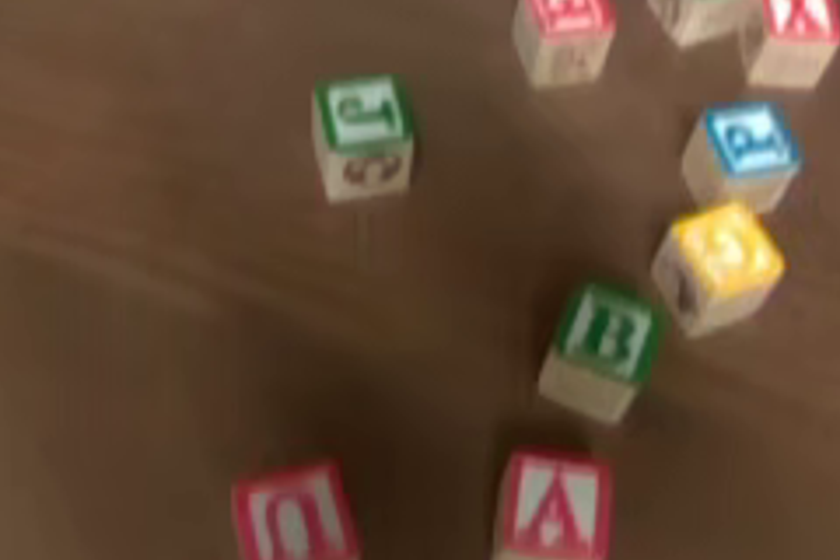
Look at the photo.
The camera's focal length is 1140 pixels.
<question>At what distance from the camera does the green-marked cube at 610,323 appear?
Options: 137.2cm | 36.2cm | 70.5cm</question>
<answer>36.2cm</answer>
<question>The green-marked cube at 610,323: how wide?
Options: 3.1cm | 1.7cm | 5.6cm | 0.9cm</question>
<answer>3.1cm</answer>
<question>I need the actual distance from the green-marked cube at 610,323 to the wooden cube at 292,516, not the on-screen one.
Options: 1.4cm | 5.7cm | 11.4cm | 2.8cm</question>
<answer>11.4cm</answer>
